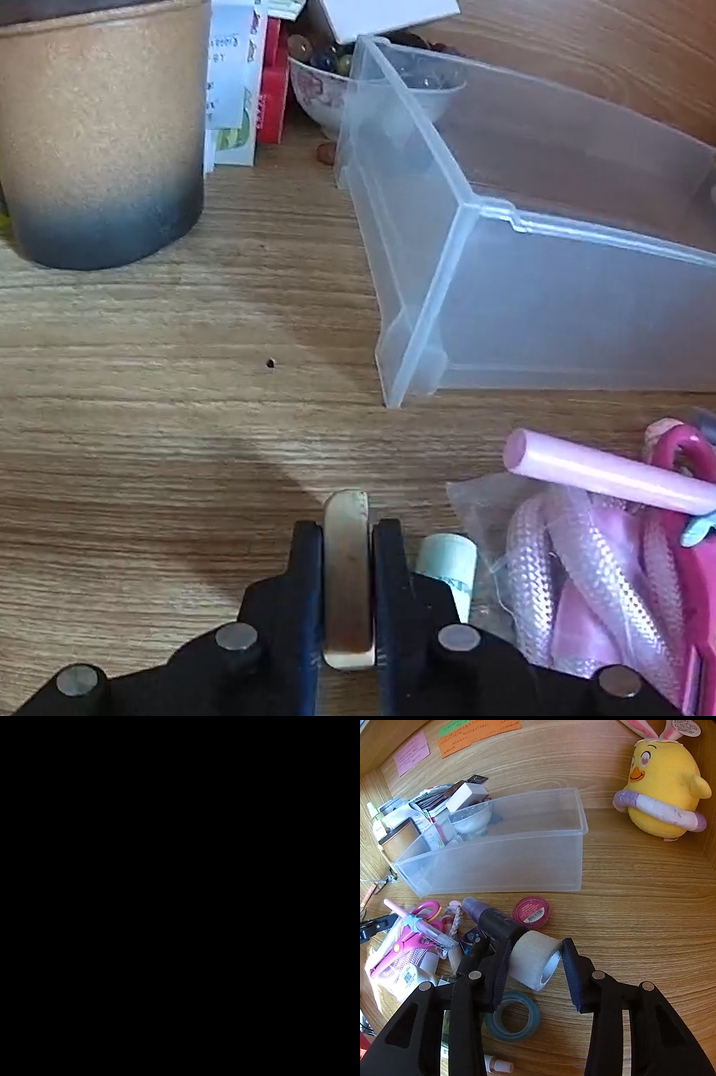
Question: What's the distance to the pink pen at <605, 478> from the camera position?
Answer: 10 cm

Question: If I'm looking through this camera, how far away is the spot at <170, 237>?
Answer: 20 cm

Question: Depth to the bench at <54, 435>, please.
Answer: 14 cm

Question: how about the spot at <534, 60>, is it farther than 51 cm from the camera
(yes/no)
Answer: No

